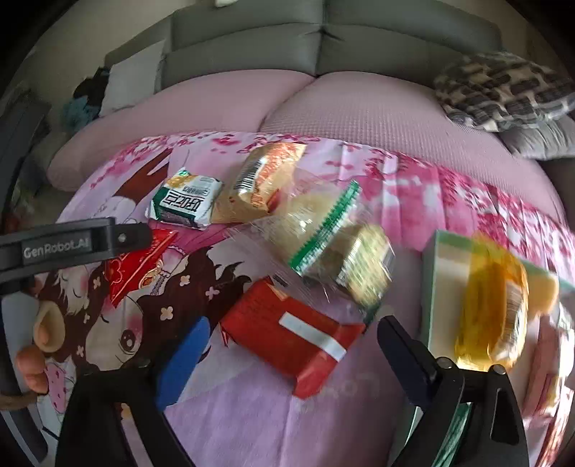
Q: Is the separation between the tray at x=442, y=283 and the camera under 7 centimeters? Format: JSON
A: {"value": false}
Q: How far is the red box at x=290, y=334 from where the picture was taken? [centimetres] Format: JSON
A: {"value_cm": 11.8}
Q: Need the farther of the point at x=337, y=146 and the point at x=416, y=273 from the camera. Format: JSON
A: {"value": "point at x=337, y=146"}
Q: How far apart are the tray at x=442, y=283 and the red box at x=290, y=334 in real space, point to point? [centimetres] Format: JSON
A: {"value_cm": 12.8}
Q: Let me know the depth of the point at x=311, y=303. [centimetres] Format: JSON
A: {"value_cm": 15.1}
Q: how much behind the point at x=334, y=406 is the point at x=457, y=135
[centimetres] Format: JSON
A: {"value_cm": 15.6}
